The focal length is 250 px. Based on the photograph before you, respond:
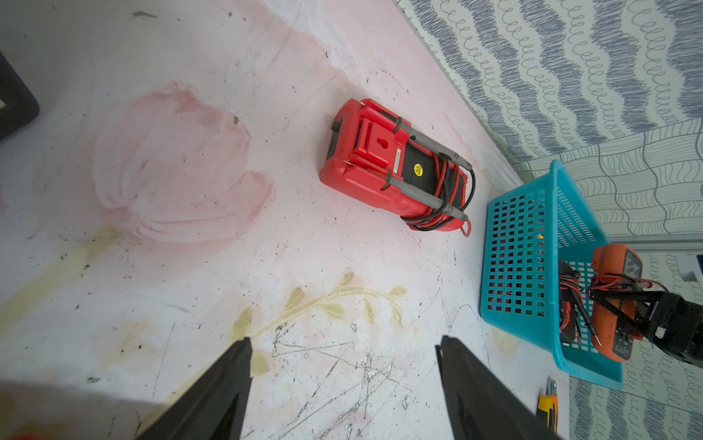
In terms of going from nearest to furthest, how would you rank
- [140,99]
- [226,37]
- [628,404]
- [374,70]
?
[140,99]
[226,37]
[374,70]
[628,404]

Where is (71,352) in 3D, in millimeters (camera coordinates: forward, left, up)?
(137, 154, -72)

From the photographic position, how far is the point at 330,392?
225mm

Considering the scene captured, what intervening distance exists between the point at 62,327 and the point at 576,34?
593 millimetres

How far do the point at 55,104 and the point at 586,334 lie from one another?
0.77 meters

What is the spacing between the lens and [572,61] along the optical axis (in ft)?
1.21

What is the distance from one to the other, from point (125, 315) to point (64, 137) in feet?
0.35

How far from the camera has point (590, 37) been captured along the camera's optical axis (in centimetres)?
33.8

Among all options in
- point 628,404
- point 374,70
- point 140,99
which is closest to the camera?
point 140,99

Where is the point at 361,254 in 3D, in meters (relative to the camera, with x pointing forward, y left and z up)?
(0.264, -0.015, -0.040)

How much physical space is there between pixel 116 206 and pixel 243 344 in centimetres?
13.5

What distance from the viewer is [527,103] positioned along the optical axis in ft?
1.46

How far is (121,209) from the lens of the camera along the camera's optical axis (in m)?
0.16

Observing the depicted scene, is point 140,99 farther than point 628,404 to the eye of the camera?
No

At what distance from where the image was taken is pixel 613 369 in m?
0.45

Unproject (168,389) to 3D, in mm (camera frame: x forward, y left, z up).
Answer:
(160, 115, -106)

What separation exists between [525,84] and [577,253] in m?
0.36

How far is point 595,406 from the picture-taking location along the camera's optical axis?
59.1cm

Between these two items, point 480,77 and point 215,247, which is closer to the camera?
point 215,247

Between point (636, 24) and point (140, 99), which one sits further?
point (636, 24)

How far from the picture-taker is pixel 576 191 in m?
0.40

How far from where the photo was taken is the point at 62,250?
0.14m

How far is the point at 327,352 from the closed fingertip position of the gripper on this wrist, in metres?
0.15

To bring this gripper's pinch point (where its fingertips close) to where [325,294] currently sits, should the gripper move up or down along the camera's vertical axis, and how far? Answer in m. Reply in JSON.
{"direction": "down", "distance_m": 0.021}

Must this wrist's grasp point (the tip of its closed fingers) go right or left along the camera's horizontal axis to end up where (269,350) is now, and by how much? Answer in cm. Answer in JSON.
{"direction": "left", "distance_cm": 6.3}

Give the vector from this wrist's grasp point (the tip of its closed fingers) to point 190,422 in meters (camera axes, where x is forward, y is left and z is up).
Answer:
(-0.036, 0.038, 0.003)

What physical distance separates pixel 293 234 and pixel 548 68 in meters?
0.46
